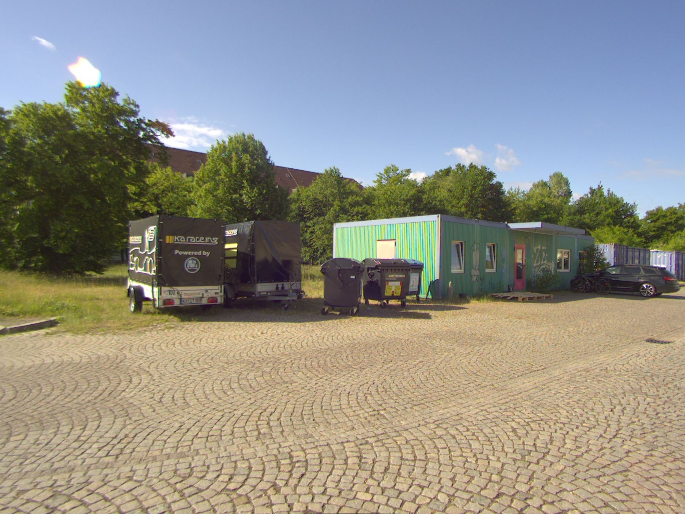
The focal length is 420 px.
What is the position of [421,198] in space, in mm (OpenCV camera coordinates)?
(7940, -5605, 41756)

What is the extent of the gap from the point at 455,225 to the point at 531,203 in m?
52.7

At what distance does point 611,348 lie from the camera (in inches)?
294

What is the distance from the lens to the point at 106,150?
1172 inches

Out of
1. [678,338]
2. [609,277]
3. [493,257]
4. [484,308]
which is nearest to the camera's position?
[678,338]

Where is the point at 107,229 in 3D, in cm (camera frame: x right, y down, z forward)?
(-1478, -166, 2698)

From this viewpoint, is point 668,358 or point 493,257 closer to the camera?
point 668,358

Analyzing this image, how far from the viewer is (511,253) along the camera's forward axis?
18816mm

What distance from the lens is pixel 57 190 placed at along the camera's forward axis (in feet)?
88.9

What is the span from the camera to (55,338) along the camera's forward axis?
301 inches

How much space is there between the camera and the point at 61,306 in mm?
10106

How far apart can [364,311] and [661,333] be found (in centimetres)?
694

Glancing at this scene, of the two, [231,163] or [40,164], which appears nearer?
[40,164]

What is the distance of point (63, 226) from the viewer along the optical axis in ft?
74.7

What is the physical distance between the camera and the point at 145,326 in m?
8.81

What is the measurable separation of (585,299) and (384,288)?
27.0 ft

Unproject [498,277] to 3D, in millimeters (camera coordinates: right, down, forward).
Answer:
(6699, 841, 17895)

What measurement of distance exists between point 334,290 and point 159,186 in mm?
40261

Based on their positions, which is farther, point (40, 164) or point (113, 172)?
point (113, 172)

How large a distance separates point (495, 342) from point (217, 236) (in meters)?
6.91

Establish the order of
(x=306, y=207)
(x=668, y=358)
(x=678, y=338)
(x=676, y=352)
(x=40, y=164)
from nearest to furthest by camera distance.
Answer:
(x=668, y=358) → (x=676, y=352) → (x=678, y=338) → (x=40, y=164) → (x=306, y=207)

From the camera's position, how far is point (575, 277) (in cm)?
2032

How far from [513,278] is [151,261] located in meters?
15.2
